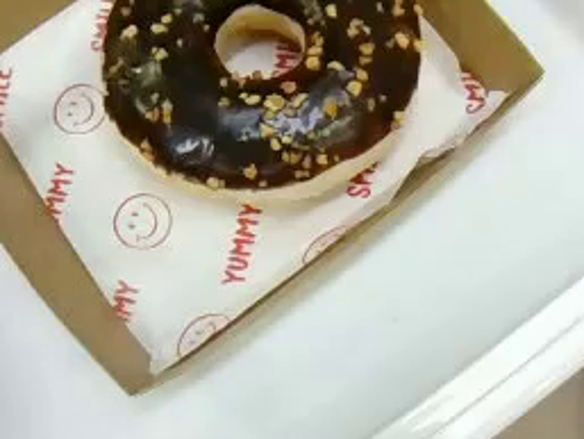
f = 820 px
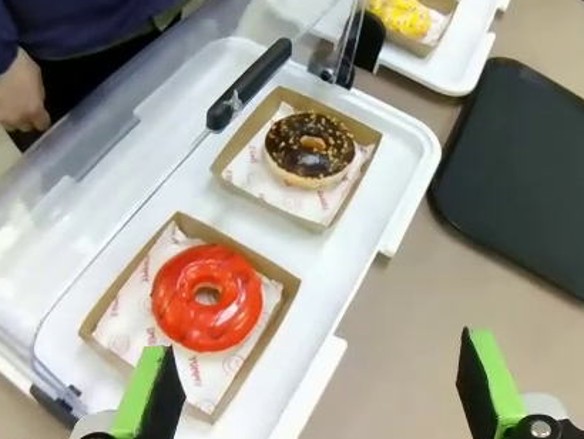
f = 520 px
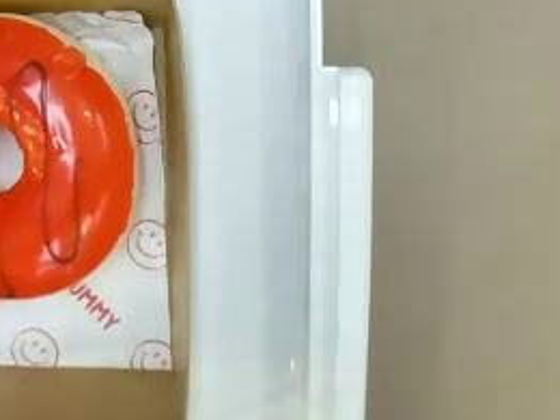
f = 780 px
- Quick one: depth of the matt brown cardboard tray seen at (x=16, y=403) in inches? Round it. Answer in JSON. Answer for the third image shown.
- {"value_in": 10}
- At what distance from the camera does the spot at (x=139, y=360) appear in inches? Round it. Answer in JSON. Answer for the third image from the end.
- {"value_in": 9}
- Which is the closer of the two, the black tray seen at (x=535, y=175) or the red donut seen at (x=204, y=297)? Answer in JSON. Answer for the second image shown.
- {"value": "red donut"}
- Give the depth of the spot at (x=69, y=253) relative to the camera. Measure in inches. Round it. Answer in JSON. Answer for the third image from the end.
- {"value_in": 9}
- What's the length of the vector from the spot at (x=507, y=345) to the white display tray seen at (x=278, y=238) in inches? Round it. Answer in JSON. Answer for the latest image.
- {"value_in": 4}
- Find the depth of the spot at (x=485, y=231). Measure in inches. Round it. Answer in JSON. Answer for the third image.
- {"value_in": 10}
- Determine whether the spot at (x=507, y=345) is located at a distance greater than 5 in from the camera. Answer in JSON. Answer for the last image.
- {"value": true}
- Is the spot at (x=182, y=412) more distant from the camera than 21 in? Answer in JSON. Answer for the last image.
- {"value": false}
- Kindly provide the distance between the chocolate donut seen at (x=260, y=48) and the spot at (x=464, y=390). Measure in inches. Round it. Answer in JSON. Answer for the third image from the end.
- {"value_in": 5}
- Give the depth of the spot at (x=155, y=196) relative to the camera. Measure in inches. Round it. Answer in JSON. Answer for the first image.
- {"value_in": 10}
